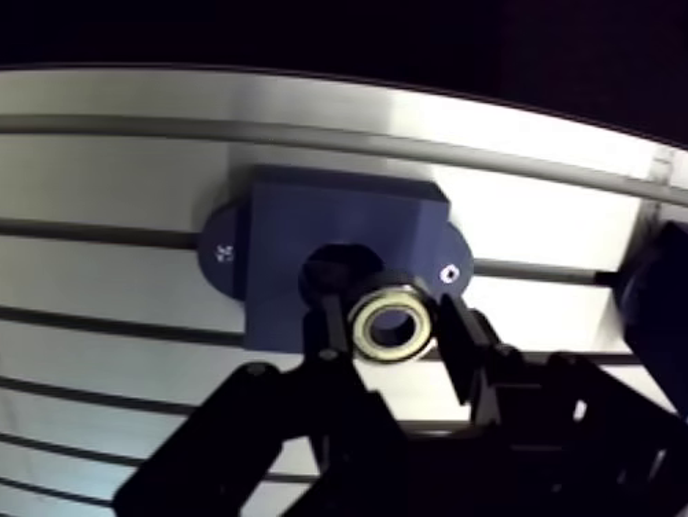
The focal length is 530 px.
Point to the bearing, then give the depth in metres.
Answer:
[392, 326], 0.189 metres

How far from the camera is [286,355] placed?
0.254 m

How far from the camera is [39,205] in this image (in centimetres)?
20.8

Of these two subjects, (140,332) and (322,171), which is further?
(140,332)

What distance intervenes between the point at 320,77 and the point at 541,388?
142 mm

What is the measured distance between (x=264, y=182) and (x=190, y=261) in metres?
0.060

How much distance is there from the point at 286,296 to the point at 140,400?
0.401 ft

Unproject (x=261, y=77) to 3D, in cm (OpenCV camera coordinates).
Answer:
(-3.1, -7.0, 19.5)

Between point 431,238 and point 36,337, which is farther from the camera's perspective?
point 36,337

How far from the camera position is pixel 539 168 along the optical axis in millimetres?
227

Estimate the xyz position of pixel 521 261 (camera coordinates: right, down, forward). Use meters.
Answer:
(0.087, 0.002, 0.249)

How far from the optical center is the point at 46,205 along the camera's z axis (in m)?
0.209

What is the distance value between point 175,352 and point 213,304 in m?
0.036

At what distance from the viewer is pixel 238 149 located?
0.208 metres

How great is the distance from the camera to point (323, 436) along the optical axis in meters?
0.118

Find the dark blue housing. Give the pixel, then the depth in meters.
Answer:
(333, 234), 0.201 meters

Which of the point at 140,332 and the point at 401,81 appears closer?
the point at 401,81

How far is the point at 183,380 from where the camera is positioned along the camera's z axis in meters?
0.256

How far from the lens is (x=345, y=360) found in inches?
5.26
